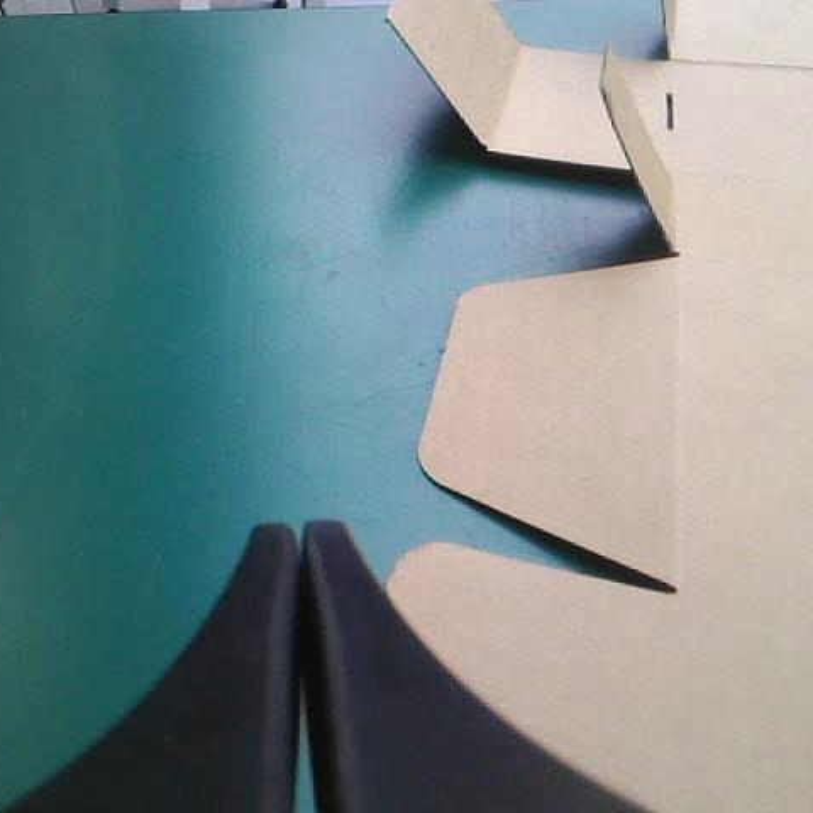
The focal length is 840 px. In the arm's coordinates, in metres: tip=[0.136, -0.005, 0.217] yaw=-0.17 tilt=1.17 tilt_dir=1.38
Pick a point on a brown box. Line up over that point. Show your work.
Brown box: at (707, 680)
Spot straight below the gripper: below the image
Offset right in the image: about 0.136 m
Offset up in the image: about 0.057 m
Image right, in the arm's axes = (cos(yaw), sin(yaw)) = (cos(-0.17), sin(-0.17)) = (0.986, -0.169)
Image up, in the arm's axes = (-sin(yaw), cos(yaw)) = (0.169, 0.986)
Move = offset right * image right + offset up * image up = 0.136 * (0.986, -0.169) + 0.057 * (0.169, 0.986) = (0.144, 0.033) m
New position = tip + move = (0.136, -0.005) + (0.144, 0.033) = (0.280, 0.028) m
Distance to move = sqrt(0.144^2 + 0.033^2) = 0.148 m
Lined up before moving (within 0.02 m)? 0.148 >= 0.02, so no
